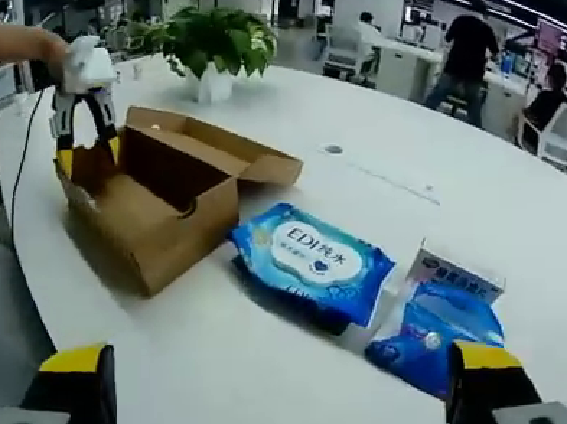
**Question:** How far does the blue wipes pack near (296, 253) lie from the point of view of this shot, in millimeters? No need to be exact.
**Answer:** roughly 335 millimetres

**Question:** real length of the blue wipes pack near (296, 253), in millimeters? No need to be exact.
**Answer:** roughly 174 millimetres

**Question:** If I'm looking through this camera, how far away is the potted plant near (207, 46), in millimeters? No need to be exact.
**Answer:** roughly 700 millimetres

